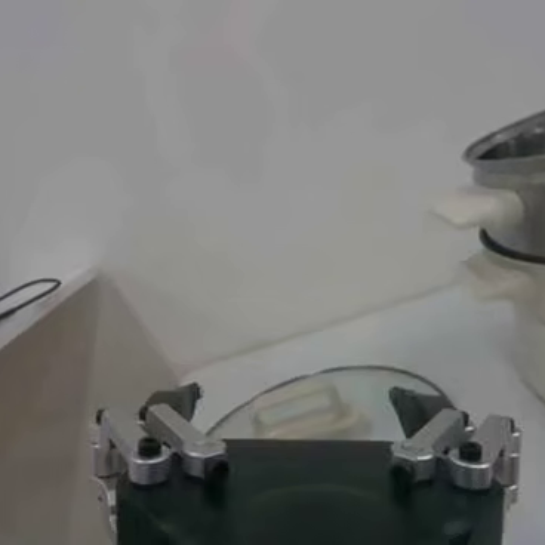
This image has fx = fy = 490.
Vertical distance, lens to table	29.2 centimeters
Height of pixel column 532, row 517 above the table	0.0 centimeters
